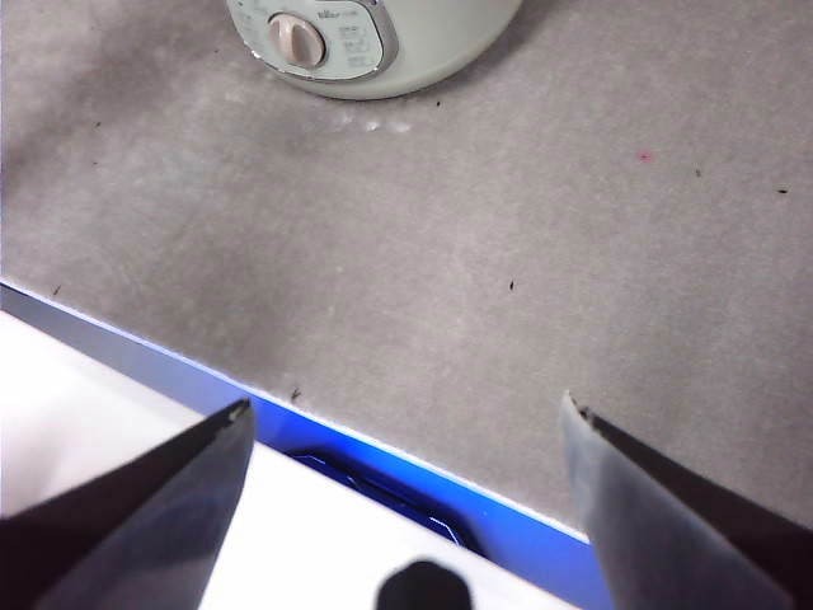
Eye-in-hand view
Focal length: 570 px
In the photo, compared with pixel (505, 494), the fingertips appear higher.
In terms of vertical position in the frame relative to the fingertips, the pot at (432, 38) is further up.
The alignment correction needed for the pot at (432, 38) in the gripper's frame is 1 centimeter right and 10 centimeters up.
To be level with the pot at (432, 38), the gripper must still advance 31 centimeters.
